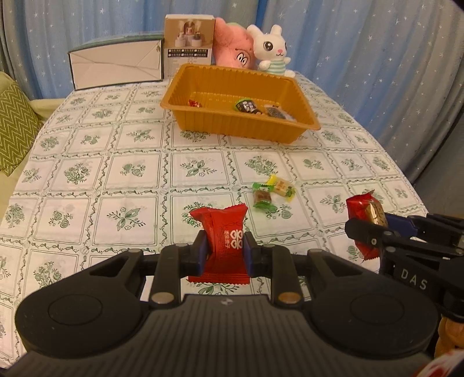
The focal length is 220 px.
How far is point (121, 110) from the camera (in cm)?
40.3
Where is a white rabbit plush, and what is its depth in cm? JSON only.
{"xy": [271, 52], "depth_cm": 50.9}
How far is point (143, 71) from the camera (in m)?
0.489
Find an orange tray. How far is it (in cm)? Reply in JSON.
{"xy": [203, 119], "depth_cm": 34.3}
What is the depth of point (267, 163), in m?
0.345
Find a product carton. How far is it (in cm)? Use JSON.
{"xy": [188, 43], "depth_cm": 47.8}
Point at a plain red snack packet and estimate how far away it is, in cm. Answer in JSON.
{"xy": [223, 232], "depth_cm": 14.3}
